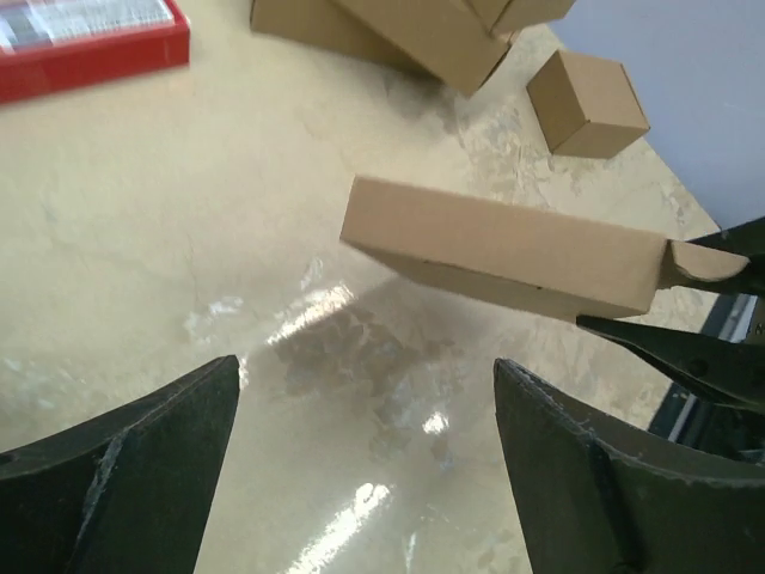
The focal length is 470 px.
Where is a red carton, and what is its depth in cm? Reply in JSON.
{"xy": [60, 44], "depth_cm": 32.3}
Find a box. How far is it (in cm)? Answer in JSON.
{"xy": [588, 110], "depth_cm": 51.9}
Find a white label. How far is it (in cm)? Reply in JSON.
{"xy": [30, 24], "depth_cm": 31.9}
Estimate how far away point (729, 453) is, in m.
0.492
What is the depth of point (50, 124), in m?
0.342
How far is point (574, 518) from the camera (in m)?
0.085
